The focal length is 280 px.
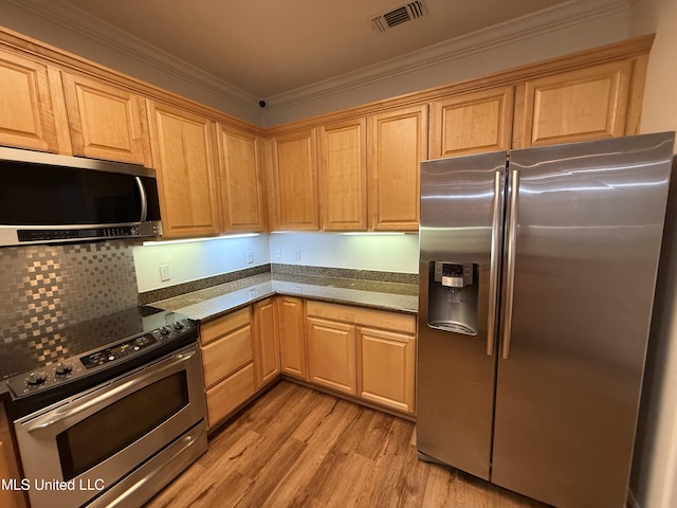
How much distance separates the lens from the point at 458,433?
62.9 inches

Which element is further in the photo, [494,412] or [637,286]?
[494,412]

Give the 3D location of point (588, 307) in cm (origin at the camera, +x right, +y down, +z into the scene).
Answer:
(110, 24, 123)

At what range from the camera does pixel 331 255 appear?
2787 mm

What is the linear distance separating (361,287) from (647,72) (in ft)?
6.75

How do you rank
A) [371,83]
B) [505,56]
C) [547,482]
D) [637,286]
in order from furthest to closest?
[371,83] → [505,56] → [547,482] → [637,286]

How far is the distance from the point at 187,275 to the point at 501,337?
2.30 m

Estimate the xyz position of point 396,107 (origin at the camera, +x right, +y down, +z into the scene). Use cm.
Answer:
(41, -104, 198)

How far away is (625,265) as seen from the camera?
3.82ft

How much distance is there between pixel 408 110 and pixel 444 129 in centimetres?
29

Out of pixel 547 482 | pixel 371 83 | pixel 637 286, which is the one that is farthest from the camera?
pixel 371 83

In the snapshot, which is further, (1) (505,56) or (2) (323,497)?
(1) (505,56)

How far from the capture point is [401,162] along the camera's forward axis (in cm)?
201

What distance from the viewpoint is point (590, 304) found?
1229mm

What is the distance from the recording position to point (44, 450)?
114 cm

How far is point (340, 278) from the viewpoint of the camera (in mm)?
2750

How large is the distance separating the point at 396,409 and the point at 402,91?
2.51 meters

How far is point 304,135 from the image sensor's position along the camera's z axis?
236 cm

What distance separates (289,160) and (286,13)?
3.30 ft

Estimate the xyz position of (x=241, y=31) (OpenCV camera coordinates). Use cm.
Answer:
(-64, -146, 184)

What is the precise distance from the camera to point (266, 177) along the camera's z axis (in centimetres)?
258

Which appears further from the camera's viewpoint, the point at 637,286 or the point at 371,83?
the point at 371,83

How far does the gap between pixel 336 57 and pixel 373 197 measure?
1.14 meters
